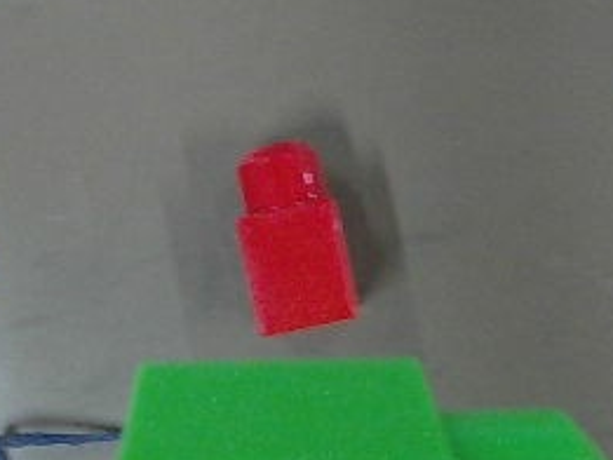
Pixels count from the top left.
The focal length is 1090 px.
Query: How far do you reckon the surface at (571,179) is from the surface at (111,125)? Tell me briefly.
Result: A string stretched from the surface at (571,179) to the surface at (111,125) would measure 152 millimetres.
Query: Guess how far the surface at (198,310) is from the lens. Tell me briefly.
Result: The range from the camera to the surface at (198,310) is 362 millimetres.
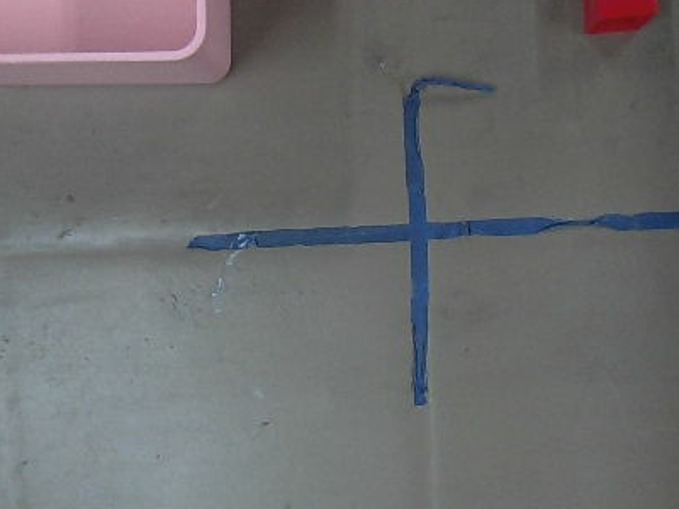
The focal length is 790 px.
Query: How far do you reckon the surface at (375,165) is from the surface at (231,116)? Tell me briefly.
Result: A string stretched from the surface at (375,165) to the surface at (231,116) would measure 87 millimetres.
Query: Guess how far the surface at (448,274) is from the lens. Tell me briefly.
Result: The range from the camera to the surface at (448,274) is 455 millimetres.
